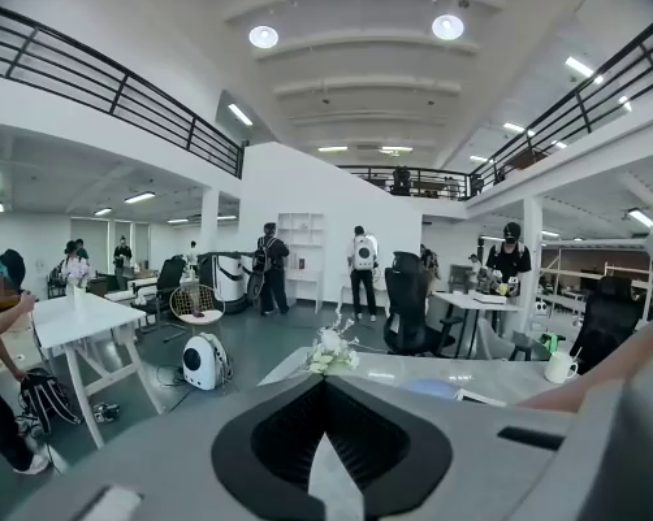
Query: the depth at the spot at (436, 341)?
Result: 4.5 ft.
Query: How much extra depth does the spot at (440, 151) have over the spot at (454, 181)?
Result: 4.5 ft.
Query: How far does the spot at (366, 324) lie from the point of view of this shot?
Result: 10.0 ft.
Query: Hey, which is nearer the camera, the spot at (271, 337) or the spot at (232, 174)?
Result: The spot at (271, 337).
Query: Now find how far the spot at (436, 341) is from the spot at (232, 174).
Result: 15.7 ft.
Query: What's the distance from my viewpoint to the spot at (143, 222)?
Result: 17.1 ft.
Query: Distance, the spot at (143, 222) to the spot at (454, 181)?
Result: 32.6 ft.
